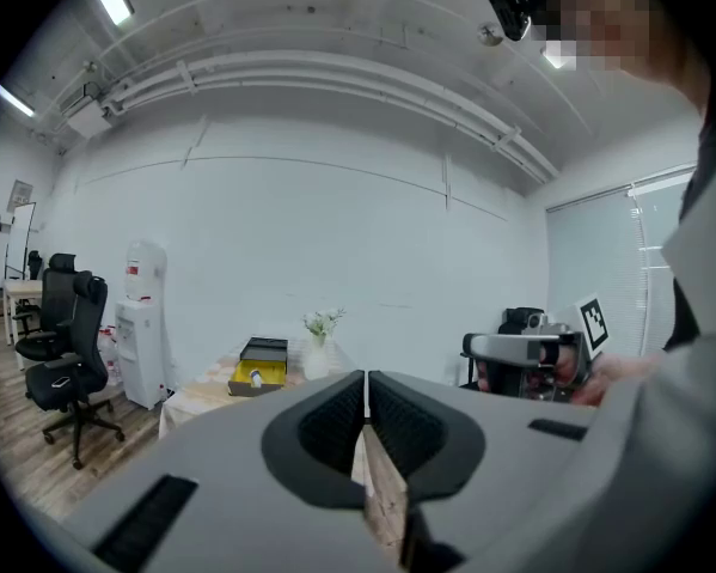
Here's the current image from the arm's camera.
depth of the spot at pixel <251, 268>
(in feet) 4.0ft
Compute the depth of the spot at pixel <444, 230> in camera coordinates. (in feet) 4.9ft
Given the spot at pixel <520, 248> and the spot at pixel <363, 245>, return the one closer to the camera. the spot at pixel <363, 245>
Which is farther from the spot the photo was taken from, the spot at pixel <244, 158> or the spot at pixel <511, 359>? the spot at pixel <244, 158>
